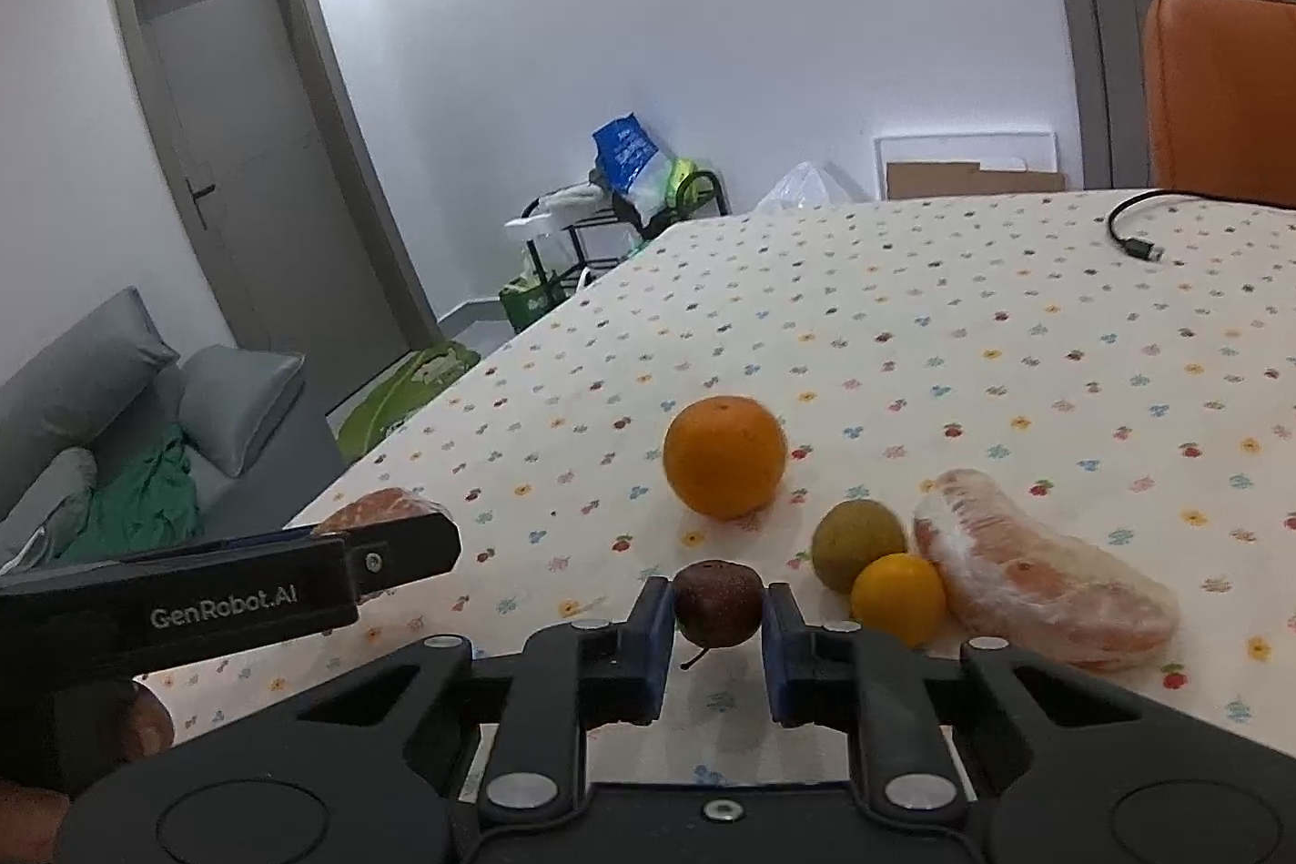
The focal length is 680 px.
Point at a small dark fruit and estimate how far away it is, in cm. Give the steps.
Pixel: (715, 597)
Edge pixels: (718, 560), (718, 647)
Span in the image = 647 − 560 = 87 px
Physical span ≈ 1.7 cm
Depth = focal length × physical span / span in the image = 680 × 1.7 / 87 = 13.3 cm
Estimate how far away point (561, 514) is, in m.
0.256
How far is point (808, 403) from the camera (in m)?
0.277
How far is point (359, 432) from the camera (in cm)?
218.3
